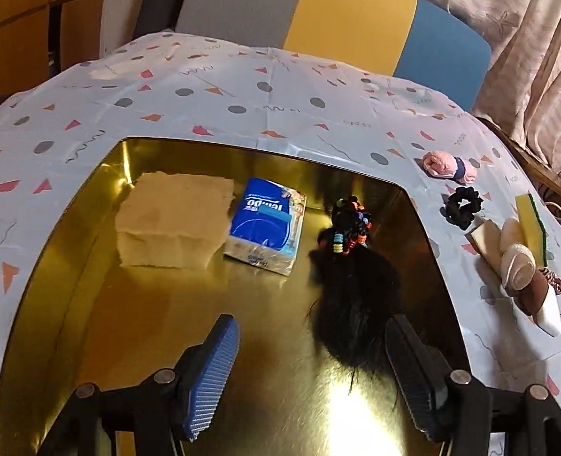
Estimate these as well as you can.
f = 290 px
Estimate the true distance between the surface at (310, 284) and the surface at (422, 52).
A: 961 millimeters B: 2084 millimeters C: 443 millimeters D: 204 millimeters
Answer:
A
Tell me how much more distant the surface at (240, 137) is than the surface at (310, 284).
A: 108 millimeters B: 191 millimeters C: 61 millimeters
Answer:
A
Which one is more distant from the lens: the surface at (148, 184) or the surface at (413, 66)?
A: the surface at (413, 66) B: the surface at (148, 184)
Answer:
A
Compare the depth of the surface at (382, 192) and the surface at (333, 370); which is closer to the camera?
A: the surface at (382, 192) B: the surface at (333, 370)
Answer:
B
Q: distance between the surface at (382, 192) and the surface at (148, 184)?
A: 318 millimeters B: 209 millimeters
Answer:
B
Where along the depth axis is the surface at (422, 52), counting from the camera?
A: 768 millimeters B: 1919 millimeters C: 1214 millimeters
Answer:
A
